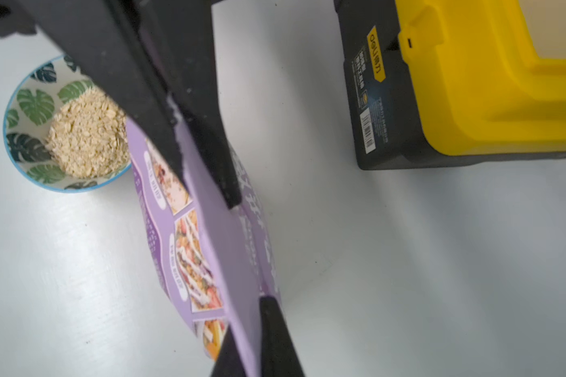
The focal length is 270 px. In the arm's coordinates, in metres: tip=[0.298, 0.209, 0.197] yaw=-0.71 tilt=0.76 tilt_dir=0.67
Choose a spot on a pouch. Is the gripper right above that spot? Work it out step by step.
Pouch: at (209, 252)
Going straight down, the gripper lands at: (223, 262)
Error right in the picture ~ -0.018 m
Error up in the picture ~ 0.019 m
Picture right, in the arm's axes = (cos(yaw), sin(yaw)) = (cos(-0.71), sin(-0.71)) = (0.758, -0.652)
Picture up, in the arm's axes = (-sin(yaw), cos(yaw)) = (0.652, 0.758)
Move = error right * picture right + error up * picture up = -0.018 * (0.758, -0.652) + 0.019 * (0.652, 0.758) = (-0.001, 0.026) m
New position = tip + move = (0.298, 0.209) + (-0.001, 0.026) = (0.297, 0.235) m
Length of the move = sqrt((-0.001)**2 + 0.026**2) = 0.026 m
Lined up (within 0.02 m)? 0.026 >= 0.02, so no
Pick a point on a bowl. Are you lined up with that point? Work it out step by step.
Bowl: at (19, 151)
Going straight down, the gripper lands at: (223, 262)
Error right in the picture ~ -0.177 m
Error up in the picture ~ 0.086 m
Picture right, in the arm's axes = (cos(yaw), sin(yaw)) = (cos(-0.71), sin(-0.71)) = (0.758, -0.652)
Picture up, in the arm's axes = (-sin(yaw), cos(yaw)) = (0.652, 0.758)
Move = error right * picture right + error up * picture up = -0.177 * (0.758, -0.652) + 0.086 * (0.652, 0.758) = (-0.078, 0.181) m
New position = tip + move = (0.298, 0.209) + (-0.078, 0.181) = (0.220, 0.390) m
Length of the move = sqrt((-0.078)**2 + 0.181**2) = 0.197 m
Lined up (within 0.02 m)? 0.197 >= 0.02, so no
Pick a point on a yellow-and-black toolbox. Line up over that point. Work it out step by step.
Yellow-and-black toolbox: at (503, 42)
Going straight down, the gripper lands at: (223, 262)
Error right in the picture ~ 0.137 m
Error up in the picture ~ 0.119 m
Picture right, in the arm's axes = (cos(yaw), sin(yaw)) = (cos(-0.71), sin(-0.71)) = (0.758, -0.652)
Picture up, in the arm's axes = (-sin(yaw), cos(yaw)) = (0.652, 0.758)
Move = error right * picture right + error up * picture up = 0.137 * (0.758, -0.652) + 0.119 * (0.652, 0.758) = (0.181, 0.001) m
New position = tip + move = (0.298, 0.209) + (0.181, 0.001) = (0.479, 0.210) m
Length of the move = sqrt(0.181**2 + 0.001**2) = 0.181 m
Lined up already (within 0.02 m)? 0.181 >= 0.02, so no
